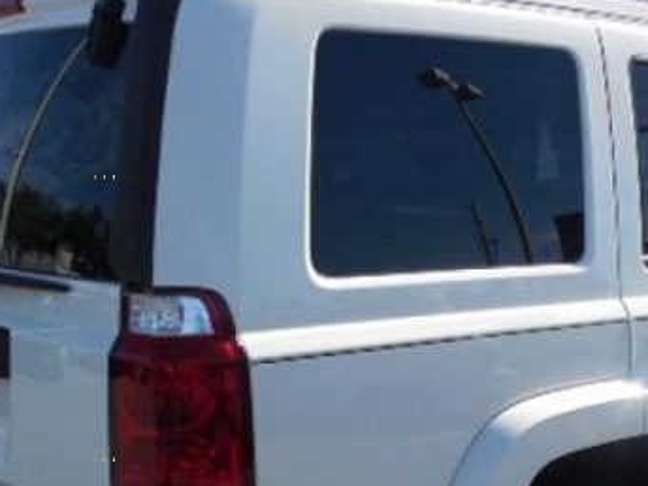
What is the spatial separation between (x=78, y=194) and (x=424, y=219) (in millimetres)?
716

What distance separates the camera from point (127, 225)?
7.17ft

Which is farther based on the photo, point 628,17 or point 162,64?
point 628,17

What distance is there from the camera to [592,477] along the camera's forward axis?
8.76ft

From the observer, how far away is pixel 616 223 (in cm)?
271

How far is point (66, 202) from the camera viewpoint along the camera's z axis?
8.06 ft

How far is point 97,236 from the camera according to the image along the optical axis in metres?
2.33

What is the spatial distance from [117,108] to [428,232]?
674mm

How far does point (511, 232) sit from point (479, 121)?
0.26 metres

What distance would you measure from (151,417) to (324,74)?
0.76m

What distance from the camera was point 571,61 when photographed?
2.73 metres

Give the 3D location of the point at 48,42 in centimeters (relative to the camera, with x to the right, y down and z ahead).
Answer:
(-60, -44, 266)

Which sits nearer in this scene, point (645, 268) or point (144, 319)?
point (144, 319)

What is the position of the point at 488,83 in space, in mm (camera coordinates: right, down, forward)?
(376, -360, 2583)

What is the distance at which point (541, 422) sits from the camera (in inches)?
95.1

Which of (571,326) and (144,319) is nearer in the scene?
(144,319)

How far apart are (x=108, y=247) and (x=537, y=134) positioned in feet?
3.36

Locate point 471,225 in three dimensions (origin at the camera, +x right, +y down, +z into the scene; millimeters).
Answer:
(328, -41, 2499)

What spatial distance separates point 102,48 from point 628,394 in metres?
1.38

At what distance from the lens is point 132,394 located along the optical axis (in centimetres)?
215

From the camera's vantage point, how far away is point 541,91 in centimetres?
267
